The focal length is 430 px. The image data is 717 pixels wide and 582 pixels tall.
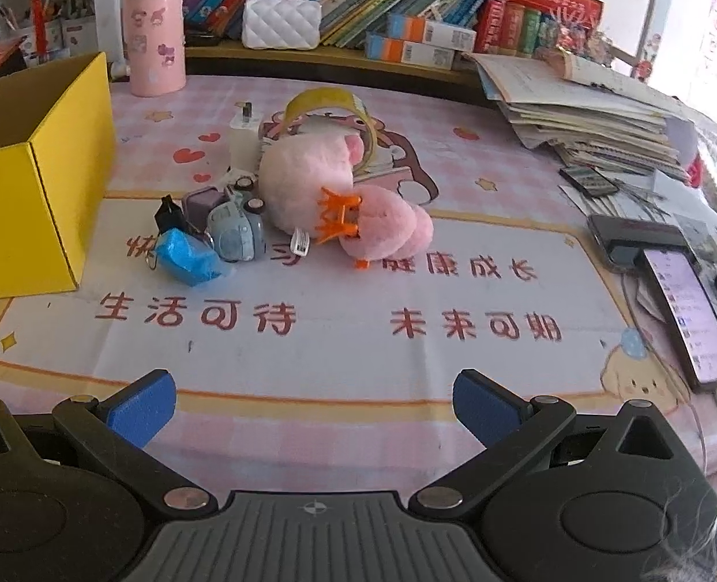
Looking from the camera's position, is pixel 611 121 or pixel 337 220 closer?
pixel 337 220

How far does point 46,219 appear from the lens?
21.1cm

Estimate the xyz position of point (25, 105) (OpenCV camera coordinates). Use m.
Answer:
(-0.347, -0.195, 0.321)

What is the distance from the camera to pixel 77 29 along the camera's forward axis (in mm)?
616

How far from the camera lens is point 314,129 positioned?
1.213ft

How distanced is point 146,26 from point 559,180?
22.69 inches

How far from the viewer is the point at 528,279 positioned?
1.122ft

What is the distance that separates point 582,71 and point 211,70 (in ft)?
1.892

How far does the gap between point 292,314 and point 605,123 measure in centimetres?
49.4

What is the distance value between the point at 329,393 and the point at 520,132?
1.546ft

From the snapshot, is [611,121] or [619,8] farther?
[619,8]

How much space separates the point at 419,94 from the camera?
666 mm

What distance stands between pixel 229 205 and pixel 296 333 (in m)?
0.102

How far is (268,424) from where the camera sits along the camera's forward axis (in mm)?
221

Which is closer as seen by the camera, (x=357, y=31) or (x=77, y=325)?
(x=77, y=325)

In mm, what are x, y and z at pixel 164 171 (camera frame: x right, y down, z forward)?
(-187, -116, 377)

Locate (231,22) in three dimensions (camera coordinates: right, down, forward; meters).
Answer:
(-0.204, -0.451, 0.598)

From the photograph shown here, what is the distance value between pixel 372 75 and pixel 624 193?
16.91 inches

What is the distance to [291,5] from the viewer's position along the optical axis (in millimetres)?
557

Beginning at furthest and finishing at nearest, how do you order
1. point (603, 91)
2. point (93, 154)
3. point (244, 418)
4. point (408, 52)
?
point (408, 52), point (603, 91), point (93, 154), point (244, 418)

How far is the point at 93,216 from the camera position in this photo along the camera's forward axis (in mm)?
306

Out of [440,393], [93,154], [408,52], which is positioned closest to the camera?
[440,393]

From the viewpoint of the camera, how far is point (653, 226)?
0.403 m
